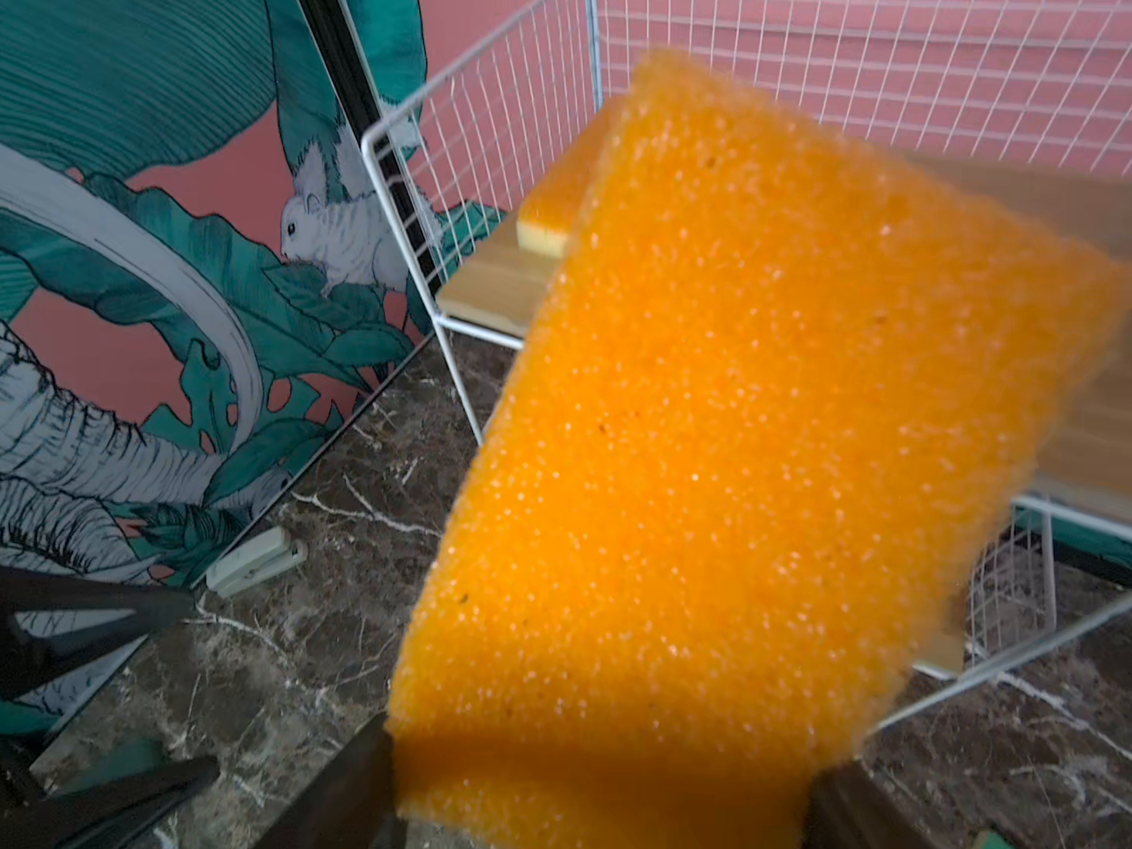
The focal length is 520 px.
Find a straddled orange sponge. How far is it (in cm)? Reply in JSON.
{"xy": [815, 343], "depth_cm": 6.7}
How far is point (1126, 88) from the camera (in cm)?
23.9
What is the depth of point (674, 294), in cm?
7.0
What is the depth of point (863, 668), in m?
0.070
